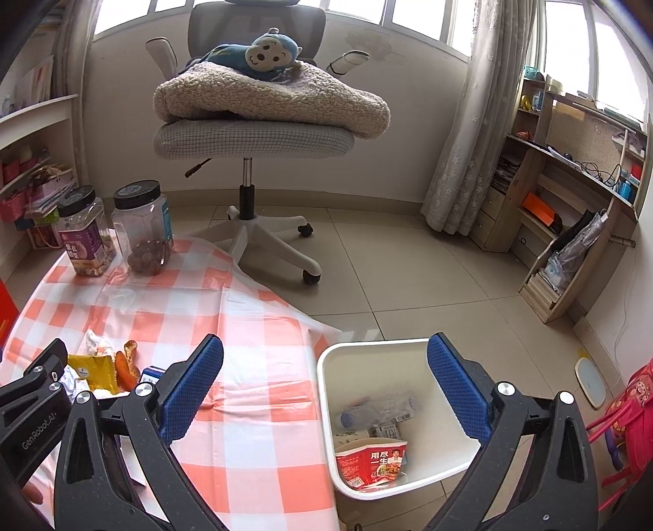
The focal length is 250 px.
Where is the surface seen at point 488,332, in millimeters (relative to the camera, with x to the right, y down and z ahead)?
(611, 248, 787)

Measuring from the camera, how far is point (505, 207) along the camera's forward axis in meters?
1.152

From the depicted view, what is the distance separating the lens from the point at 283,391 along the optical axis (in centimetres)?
28.4

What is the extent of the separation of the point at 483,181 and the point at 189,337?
1.453m

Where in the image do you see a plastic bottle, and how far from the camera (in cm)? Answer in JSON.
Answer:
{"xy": [380, 407], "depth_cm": 43.3}

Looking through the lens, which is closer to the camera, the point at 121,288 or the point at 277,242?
the point at 121,288

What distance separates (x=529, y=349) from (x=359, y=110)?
3.410 ft

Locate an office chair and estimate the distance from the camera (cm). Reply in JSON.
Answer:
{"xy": [253, 135], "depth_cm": 42.6}

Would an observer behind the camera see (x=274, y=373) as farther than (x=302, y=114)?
No

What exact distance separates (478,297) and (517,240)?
2.819 feet

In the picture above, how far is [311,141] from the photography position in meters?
0.484

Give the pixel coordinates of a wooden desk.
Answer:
[571,192]

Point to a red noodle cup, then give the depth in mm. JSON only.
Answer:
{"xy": [372, 462], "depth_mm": 358}

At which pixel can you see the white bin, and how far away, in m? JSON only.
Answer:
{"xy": [359, 351], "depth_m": 0.361}

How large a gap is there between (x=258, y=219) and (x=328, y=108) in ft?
1.560

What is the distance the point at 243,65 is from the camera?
41.6 centimetres

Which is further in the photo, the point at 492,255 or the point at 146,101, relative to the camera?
the point at 492,255

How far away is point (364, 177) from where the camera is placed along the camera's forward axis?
1.327m

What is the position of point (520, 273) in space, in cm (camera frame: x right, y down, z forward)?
(119.2, 3.9, 120.9)

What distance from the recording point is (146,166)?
38.87 inches

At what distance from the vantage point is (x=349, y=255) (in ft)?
3.396

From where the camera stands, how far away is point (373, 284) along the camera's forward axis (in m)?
0.913
